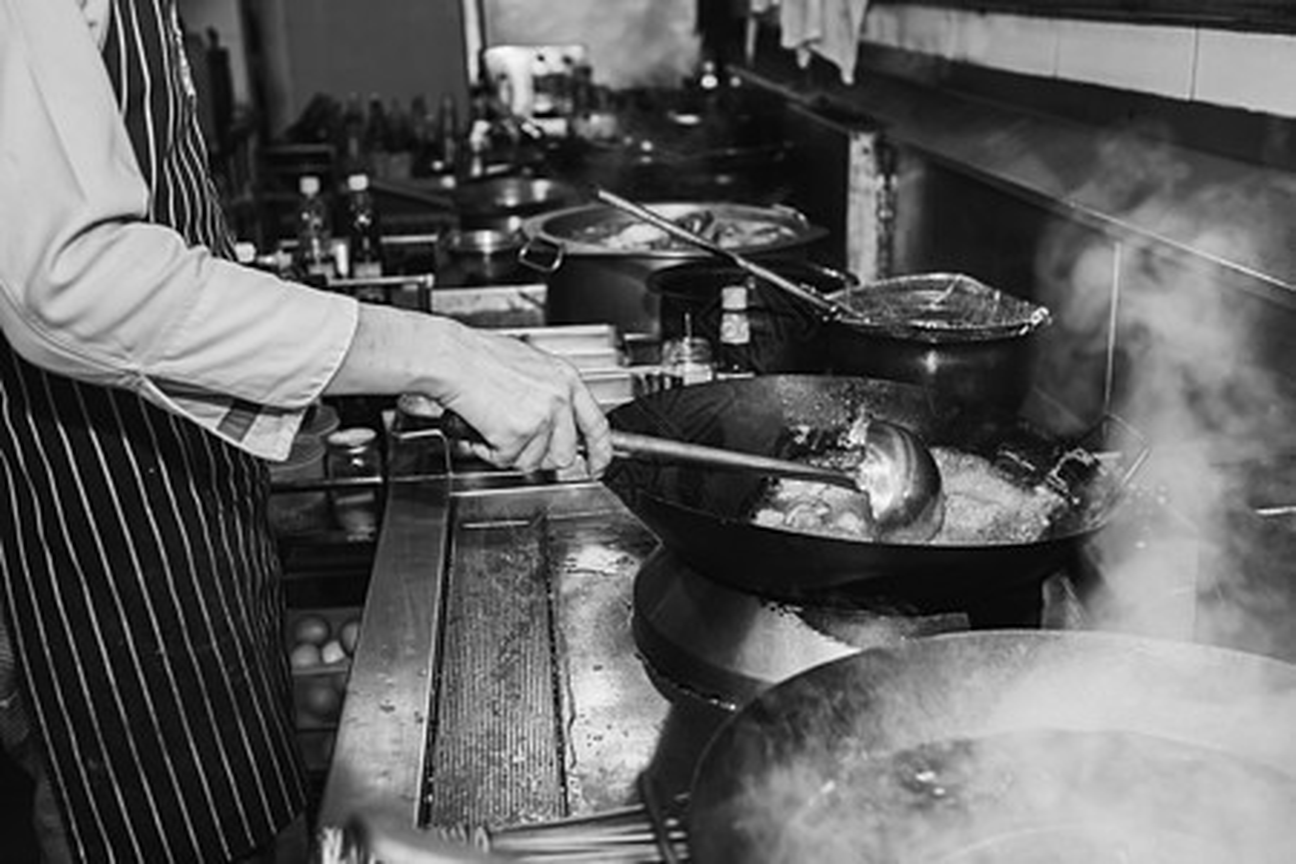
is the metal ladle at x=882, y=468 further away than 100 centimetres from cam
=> yes
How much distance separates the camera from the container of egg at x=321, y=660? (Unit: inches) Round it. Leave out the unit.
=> 90
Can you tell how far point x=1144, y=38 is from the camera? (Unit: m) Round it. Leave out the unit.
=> 2.21
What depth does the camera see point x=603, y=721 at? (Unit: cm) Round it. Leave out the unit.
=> 145
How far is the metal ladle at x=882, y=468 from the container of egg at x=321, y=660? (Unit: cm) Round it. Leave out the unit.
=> 95
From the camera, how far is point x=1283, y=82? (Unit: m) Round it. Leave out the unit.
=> 1.89
